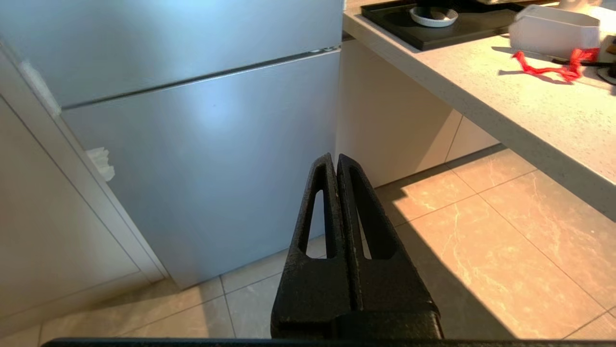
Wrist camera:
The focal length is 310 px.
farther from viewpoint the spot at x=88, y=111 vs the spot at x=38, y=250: The spot at x=38, y=250
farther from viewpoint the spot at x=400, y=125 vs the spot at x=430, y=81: The spot at x=400, y=125
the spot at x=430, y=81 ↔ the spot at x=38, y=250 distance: 1.11 m
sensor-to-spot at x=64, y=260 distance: 0.95 m
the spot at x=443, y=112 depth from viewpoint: 1.25 m
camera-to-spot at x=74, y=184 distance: 0.81 m
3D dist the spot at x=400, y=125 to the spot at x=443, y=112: 0.21 m
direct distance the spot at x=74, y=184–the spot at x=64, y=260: 0.31 m
